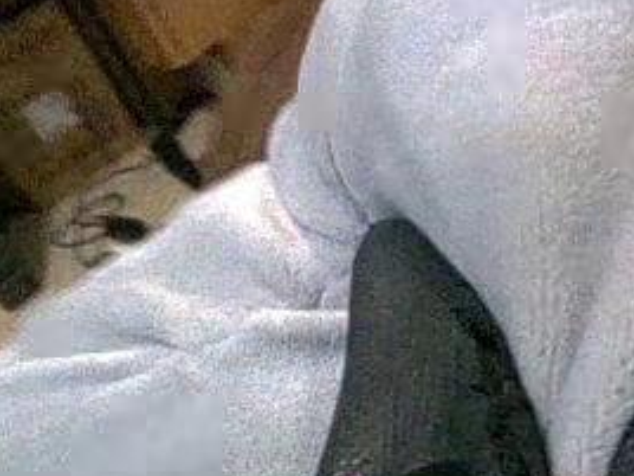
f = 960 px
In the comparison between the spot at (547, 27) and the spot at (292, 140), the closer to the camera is the spot at (547, 27).
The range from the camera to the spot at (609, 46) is 7 centimetres.
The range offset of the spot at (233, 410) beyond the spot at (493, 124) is 3 centimetres.
